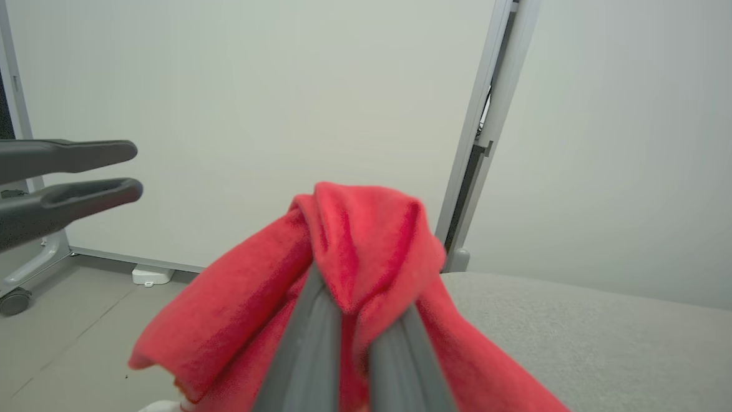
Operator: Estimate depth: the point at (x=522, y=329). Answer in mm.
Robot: 357 millimeters.
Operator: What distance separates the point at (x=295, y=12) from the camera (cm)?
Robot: 55.6 centimeters.
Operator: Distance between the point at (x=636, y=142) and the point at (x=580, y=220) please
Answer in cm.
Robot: 19.8 centimeters.
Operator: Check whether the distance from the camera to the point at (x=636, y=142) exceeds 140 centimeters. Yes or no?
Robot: No.
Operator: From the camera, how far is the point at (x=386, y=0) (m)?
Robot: 0.545 meters.
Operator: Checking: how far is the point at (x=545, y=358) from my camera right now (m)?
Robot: 0.317 meters.
